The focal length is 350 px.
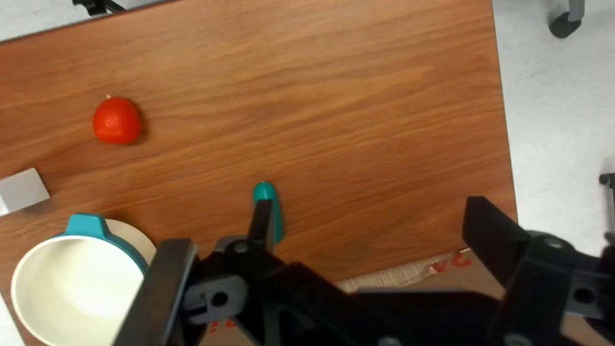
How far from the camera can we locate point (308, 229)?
0.402 m

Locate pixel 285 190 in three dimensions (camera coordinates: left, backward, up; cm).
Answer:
(2.6, -39.0, -1.7)

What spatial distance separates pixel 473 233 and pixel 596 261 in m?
0.046

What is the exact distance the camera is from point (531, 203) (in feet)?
3.890

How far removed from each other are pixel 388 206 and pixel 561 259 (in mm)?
295

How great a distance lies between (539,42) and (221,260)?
1.289 m

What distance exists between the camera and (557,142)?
114.5 centimetres

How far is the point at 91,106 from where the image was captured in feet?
1.180

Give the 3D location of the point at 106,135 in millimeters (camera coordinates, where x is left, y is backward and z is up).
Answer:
(197, -343, 38)

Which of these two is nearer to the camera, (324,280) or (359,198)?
(324,280)

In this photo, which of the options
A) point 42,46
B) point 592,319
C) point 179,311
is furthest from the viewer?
point 42,46

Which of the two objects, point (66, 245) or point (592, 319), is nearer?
point (592, 319)

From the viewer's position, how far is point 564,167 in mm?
1163

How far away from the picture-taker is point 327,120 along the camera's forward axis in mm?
378

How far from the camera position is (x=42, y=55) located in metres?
0.347

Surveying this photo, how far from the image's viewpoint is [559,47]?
108.5cm

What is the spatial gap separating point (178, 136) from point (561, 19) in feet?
3.887

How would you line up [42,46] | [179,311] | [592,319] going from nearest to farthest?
[179,311] < [592,319] < [42,46]

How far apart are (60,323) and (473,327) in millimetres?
425

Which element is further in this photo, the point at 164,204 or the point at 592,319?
the point at 164,204

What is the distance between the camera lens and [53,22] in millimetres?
982

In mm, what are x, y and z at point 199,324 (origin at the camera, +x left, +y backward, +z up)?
(35, -112, -48)

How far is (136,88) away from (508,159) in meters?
0.411
